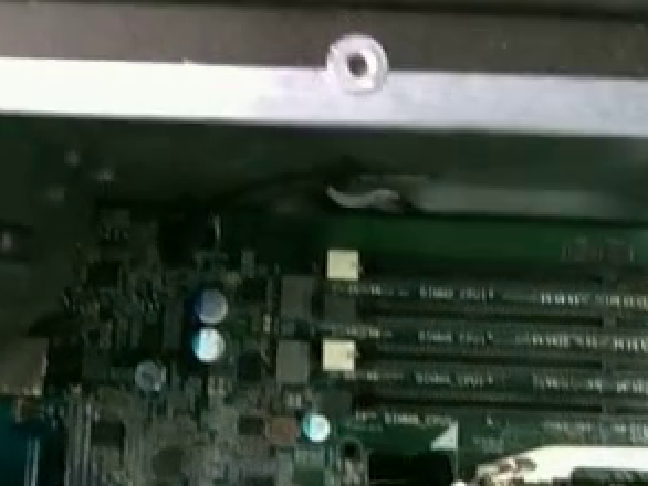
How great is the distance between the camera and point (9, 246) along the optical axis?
14.1cm

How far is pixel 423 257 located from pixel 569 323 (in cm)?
3.9

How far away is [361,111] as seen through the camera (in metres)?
0.072

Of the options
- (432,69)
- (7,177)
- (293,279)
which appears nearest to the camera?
(432,69)

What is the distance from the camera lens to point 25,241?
148 millimetres

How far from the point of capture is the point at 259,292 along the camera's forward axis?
0.719 ft

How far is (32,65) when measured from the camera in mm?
73

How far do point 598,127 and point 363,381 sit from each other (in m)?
0.150

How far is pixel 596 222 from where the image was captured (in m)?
0.210

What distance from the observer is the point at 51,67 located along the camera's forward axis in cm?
7.3

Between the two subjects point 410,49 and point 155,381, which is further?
point 155,381

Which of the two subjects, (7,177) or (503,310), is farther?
(503,310)

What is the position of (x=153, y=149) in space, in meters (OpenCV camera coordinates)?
(-0.030, -0.017, 0.156)

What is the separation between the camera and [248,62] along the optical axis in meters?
0.073

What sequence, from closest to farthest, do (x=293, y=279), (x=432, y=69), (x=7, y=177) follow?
(x=432, y=69)
(x=7, y=177)
(x=293, y=279)

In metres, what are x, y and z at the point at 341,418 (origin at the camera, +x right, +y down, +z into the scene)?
(0.004, 0.042, 0.216)

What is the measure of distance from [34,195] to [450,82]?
97 millimetres

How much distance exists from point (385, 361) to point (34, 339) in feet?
0.265

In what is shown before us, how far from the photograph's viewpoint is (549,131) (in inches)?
2.84

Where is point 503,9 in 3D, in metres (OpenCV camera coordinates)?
(0.015, -0.020, 0.072)

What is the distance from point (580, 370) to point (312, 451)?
0.221 ft

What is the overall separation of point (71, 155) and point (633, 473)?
5.83 inches

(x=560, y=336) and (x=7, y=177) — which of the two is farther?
(x=560, y=336)
